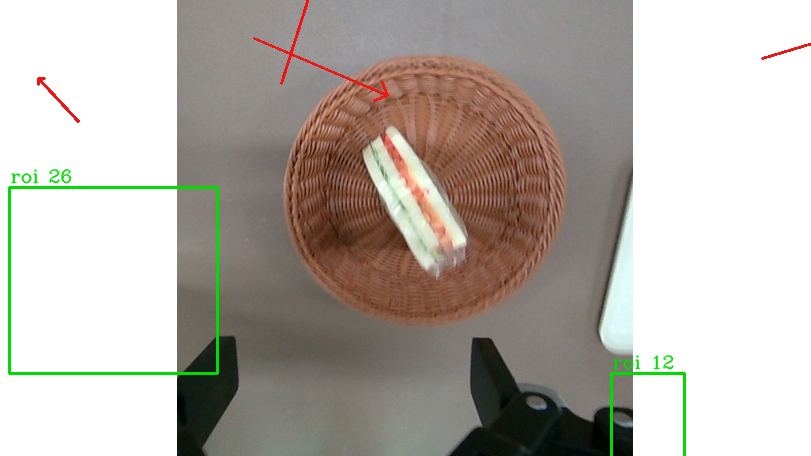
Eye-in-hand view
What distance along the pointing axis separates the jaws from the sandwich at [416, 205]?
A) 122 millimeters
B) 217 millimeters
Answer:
B
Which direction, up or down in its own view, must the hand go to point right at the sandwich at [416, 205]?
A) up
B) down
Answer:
A
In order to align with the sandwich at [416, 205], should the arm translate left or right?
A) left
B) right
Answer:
B
